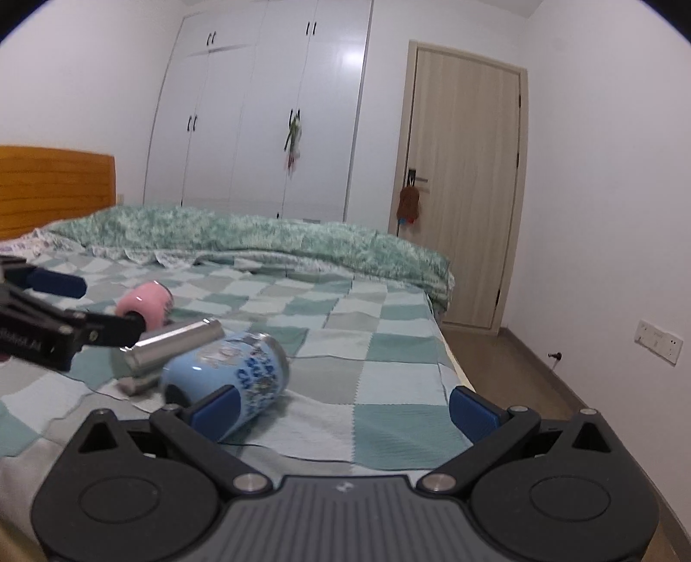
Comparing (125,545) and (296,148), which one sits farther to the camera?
(296,148)

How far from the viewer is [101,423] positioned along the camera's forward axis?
68 mm

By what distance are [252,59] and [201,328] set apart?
2.48 m

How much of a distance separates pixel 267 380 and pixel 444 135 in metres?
2.16

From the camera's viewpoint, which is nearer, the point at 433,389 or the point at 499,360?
the point at 433,389

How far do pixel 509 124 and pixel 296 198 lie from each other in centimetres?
162.7

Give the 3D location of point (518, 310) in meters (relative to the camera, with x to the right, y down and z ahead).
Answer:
(1.167, -0.017, 1.973)

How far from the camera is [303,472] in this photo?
0.728ft

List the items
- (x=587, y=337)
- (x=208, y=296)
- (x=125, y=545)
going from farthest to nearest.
(x=587, y=337) > (x=208, y=296) > (x=125, y=545)

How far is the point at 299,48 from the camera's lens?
1.77 meters

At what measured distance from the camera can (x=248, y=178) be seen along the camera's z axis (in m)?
2.08

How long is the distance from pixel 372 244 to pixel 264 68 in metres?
1.92

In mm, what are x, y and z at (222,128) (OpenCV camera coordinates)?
(-937, -1380, 1990)

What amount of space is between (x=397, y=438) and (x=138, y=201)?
2.79 meters

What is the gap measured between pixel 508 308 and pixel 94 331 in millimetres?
2383

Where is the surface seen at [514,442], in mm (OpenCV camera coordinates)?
(42, 33, 69)

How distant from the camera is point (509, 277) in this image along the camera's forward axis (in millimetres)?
2087

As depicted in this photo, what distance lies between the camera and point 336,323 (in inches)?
22.30

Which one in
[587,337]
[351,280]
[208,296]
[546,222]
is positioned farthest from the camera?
[546,222]

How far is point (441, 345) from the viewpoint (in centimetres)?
49.4

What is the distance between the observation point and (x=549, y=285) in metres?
1.60

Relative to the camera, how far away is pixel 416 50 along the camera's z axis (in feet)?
5.58
